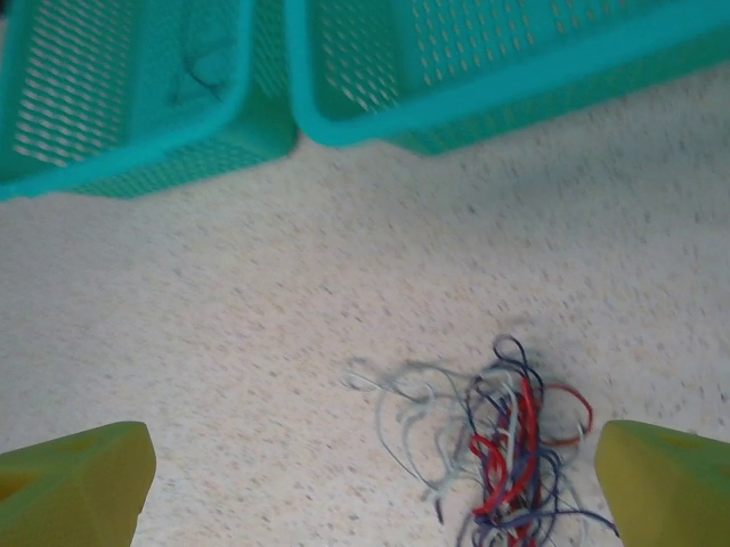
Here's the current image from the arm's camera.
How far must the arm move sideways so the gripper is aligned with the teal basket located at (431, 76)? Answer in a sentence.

To be in line with the teal basket located at (431, 76), the fingertips should slide 4.3cm right.

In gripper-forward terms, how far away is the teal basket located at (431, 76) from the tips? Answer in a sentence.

The along-axis distance from the fingertips to the teal basket located at (431, 76) works out to 27.8cm.

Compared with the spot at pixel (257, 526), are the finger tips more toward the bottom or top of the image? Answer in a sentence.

The finger tips are closer to the top edge than the spot at pixel (257, 526).

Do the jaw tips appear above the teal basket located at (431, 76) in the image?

No.

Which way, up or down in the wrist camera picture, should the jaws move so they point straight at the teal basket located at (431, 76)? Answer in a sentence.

As shown by the wrist cam, the gripper reaches the teal basket located at (431, 76) in aim by moving up.

